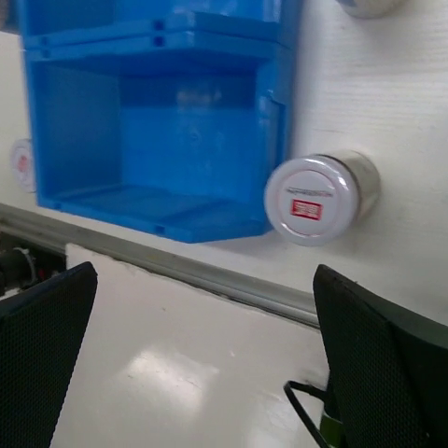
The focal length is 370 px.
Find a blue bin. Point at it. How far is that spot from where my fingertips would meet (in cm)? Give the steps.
Where the fingertips would meet: pixel (204, 270), depth: about 14.9 cm
Blue bin: pixel (160, 130), depth: about 41.7 cm
Ahead = object depth - fingertip depth = 41.7 - 14.9 = 26.8 cm
Right of the fingertips: about -6.2 cm
Down from the fingertips: about -13.0 cm
Distance = sqrt(ahead^2 + right^2 + down^2) = sqrt(26.8^2 + (-6.2)^2 + (-13.0)^2) = 30.4 cm
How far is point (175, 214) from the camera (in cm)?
32.8
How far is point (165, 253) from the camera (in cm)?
45.7
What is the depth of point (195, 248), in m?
0.429
